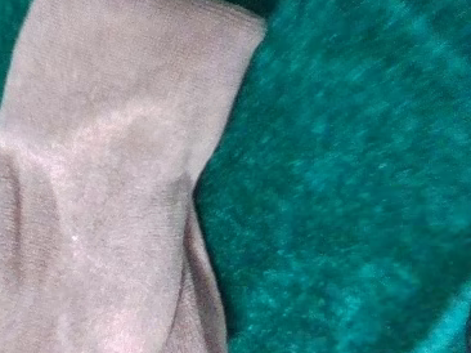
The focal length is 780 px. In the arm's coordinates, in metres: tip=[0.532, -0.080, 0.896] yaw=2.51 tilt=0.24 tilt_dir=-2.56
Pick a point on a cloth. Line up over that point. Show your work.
Cloth: pixel (81, 300)
Spot straight below the gripper: (103, 122)
Offset right in the picture ≈ -0.009 m
Offset up in the picture ≈ -0.065 m
Picture right, in the arm's axes = (cos(yaw), sin(yaw)) = (cos(2.51), sin(2.51)) = (-0.807, 0.590)
Picture up, in the arm's axes = (-sin(yaw), cos(yaw)) = (-0.590, -0.807)
Move = offset right * picture right + offset up * picture up = -0.009 * (-0.807, 0.590) + (-0.065) * (-0.590, -0.807) = (0.046, 0.047) m
Goal = tip + move = (0.532, -0.080) + (0.046, 0.047) = (0.578, -0.033) m
Length of the move = sqrt(0.046^2 + 0.047^2) = 0.066 m
Lined up already (within 0.02 m)? 0.066 >= 0.02, so no
